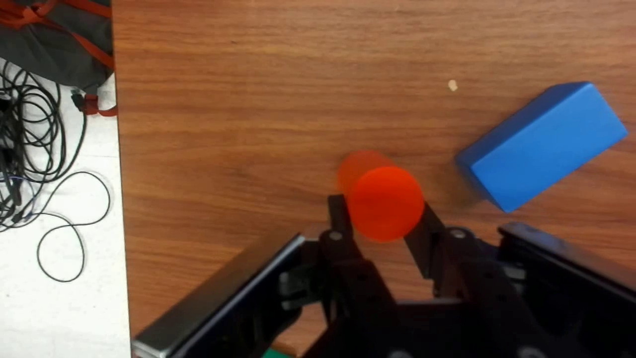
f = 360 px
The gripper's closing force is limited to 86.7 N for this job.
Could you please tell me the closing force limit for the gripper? 86.7 N
From this vantage point, how far off is the spot at (113, 274)? 1.140 m from the camera.
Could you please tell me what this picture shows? A black gripper is at an orange-red cylinder over a brown wooden surface, with a blue block to the right.
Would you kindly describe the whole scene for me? A brown surface with wood grain fills most of the view, with a black gripper reaching in from the bottom towards an orange-red cylinder. A blue block sits to the right, and a bit of something green shows at the bottom edge. On the left, beyond the wooden surface, there are tangled black cables on a pale floor and a dark grey item with orange straps.
what depth is the round red cylinder seen at (385, 204) at Approximately 0.150 m.
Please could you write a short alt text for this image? View from above of a robot gripper at an orange cylinder on a wooden surface near a blue block.
How far off is the spot at (178, 69) from whoever took this picture? 0.207 m.
